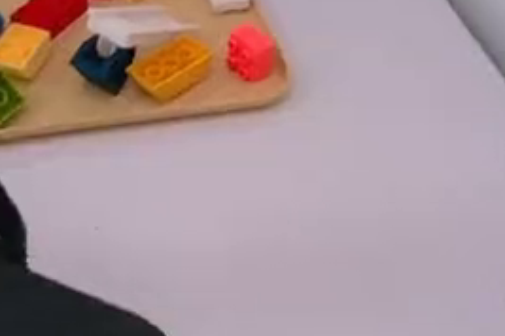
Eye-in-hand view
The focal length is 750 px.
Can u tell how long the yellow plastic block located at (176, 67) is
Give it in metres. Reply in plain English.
The overall length of the yellow plastic block located at (176, 67) works out to 0.06 m.
